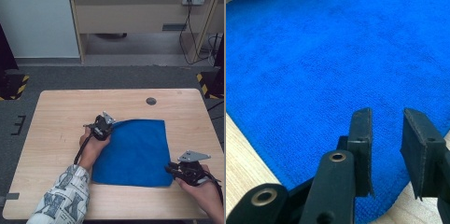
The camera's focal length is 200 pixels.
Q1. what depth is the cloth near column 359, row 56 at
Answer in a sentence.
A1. From the viewpoint of this photo, the cloth near column 359, row 56 is 191mm away.

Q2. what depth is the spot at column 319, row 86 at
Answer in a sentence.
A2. From the viewpoint of this photo, the spot at column 319, row 86 is 182mm away.

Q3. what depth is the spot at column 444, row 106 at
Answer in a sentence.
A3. From the viewpoint of this photo, the spot at column 444, row 106 is 148mm away.

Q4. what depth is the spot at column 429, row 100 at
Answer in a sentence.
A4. From the viewpoint of this photo, the spot at column 429, row 100 is 153mm away.

